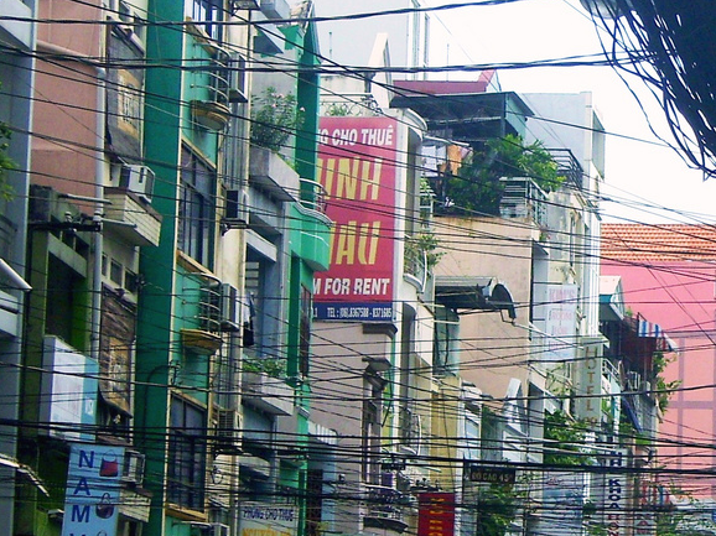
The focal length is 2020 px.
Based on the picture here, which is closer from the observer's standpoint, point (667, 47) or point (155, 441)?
point (667, 47)

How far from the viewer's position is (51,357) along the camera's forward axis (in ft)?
97.9

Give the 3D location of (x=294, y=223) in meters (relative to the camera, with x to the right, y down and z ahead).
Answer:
(-1.38, -0.97, 44.60)

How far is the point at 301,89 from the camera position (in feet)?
145

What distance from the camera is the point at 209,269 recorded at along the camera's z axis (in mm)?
39241

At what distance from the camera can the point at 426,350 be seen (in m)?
56.9

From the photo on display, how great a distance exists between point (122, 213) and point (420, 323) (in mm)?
23064

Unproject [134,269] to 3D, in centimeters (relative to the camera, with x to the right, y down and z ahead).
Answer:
(-388, 3, 3579)

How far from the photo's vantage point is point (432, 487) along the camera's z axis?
54041 mm

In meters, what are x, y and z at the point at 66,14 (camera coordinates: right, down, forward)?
(-4.59, -4.01, 32.66)

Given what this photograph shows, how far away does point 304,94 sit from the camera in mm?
44171

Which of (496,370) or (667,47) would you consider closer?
(667,47)

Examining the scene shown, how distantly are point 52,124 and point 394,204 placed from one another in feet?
54.6

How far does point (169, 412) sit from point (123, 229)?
4.68 metres

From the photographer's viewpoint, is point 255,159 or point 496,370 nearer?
point 255,159

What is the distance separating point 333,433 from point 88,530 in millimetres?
18315

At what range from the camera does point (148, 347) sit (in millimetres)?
36812

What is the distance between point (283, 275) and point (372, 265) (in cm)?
478

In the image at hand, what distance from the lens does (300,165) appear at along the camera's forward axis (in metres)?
45.1

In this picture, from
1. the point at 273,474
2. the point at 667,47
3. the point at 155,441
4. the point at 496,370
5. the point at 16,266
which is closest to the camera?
the point at 667,47

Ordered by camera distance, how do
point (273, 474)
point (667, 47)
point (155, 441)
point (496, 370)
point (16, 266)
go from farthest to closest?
point (496, 370) → point (273, 474) → point (155, 441) → point (16, 266) → point (667, 47)

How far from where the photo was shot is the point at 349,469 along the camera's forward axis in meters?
48.4

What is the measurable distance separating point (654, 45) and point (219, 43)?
76.4 ft
